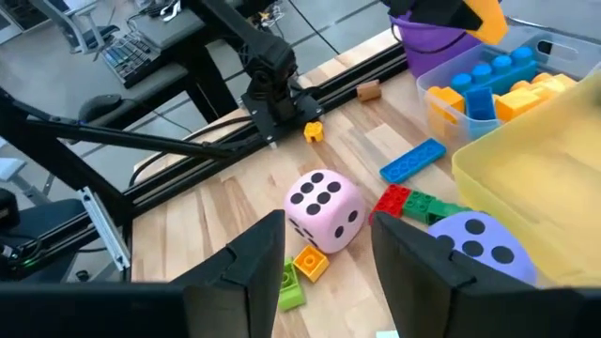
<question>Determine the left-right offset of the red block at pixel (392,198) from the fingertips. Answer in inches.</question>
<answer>right 4.4 in</answer>
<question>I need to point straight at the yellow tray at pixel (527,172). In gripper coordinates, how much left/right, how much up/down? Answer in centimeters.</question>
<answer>right 28.0 cm, down 8.4 cm</answer>
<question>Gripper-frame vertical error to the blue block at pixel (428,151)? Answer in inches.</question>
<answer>down 3.0 in</answer>
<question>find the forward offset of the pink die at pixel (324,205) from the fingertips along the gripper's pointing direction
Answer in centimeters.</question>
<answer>roughly 22.8 cm</answer>
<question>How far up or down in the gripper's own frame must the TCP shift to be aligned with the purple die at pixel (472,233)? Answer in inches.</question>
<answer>down 3.9 in</answer>
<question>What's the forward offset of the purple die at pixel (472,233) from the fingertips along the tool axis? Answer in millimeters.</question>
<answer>roughly 151 mm</answer>
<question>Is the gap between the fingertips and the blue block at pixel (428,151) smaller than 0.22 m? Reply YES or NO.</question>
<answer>NO</answer>
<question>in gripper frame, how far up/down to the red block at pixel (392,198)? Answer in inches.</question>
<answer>down 4.8 in</answer>
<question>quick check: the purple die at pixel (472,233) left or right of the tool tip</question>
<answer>right</answer>
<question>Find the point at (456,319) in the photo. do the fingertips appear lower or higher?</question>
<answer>higher</answer>
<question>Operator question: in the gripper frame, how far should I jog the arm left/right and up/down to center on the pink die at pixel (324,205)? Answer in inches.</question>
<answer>right 0.6 in, down 4.3 in</answer>
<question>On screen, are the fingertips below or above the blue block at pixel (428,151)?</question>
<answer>below</answer>
